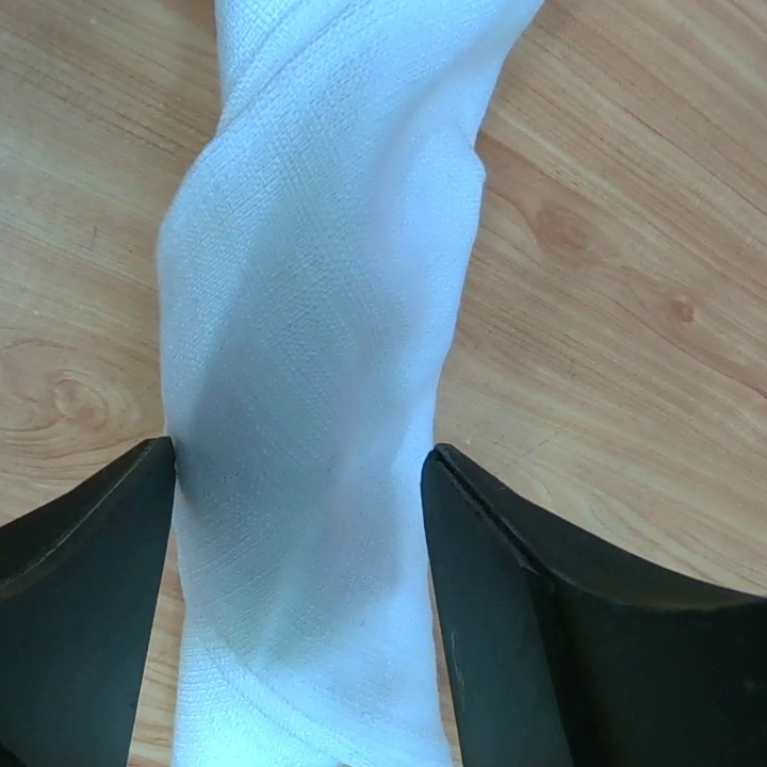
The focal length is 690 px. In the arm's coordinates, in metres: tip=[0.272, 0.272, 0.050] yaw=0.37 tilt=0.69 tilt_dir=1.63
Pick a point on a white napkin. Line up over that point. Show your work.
White napkin: at (317, 235)
Spot straight below the gripper: (294, 460)
Gap right in the picture ≈ 0.004 m
Gap up in the picture ≈ 0.047 m
Picture right, in the arm's axes = (cos(yaw), sin(yaw)) = (cos(0.37), sin(0.37)) = (0.932, 0.362)
Picture up, in the arm's axes = (-sin(yaw), cos(yaw)) = (-0.362, 0.932)
Move = gap right · picture right + gap up · picture up = 0.004 · (0.932, 0.362) + 0.047 · (-0.362, 0.932) = (-0.013, 0.045) m
Goal = tip + move = (0.272, 0.272) + (-0.013, 0.045) = (0.259, 0.317) m
Distance to move = √((-0.013)² + 0.045²) = 0.047 m
Lined up before the move (within 0.02 m)? 0.047 ≥ 0.02, so no
